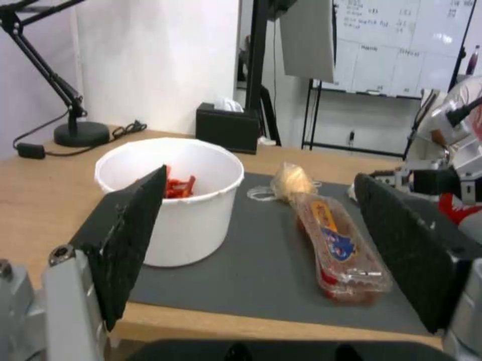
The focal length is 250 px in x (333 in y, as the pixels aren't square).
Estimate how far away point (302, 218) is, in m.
0.423
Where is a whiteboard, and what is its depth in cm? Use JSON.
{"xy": [399, 45], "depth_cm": 273.4}
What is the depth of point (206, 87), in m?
0.852
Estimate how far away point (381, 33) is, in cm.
269.2
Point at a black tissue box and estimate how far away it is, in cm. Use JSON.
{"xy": [233, 131], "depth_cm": 76.4}
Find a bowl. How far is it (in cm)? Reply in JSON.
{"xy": [190, 231], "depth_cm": 33.1}
